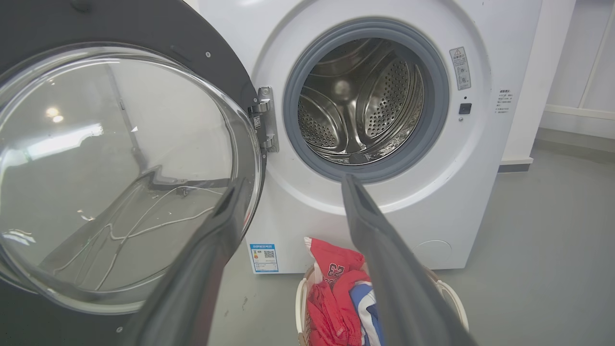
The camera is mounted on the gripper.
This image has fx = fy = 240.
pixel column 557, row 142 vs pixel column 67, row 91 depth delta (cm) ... 109
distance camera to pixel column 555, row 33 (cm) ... 89
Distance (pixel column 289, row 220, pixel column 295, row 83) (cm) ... 33
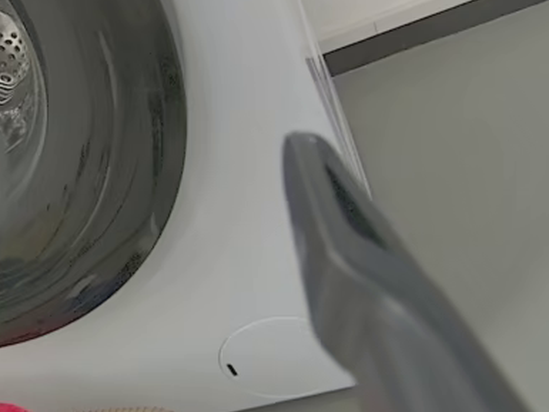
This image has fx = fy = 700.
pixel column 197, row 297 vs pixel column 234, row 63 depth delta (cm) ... 14
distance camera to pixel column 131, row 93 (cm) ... 43
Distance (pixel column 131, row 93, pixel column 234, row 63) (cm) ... 8
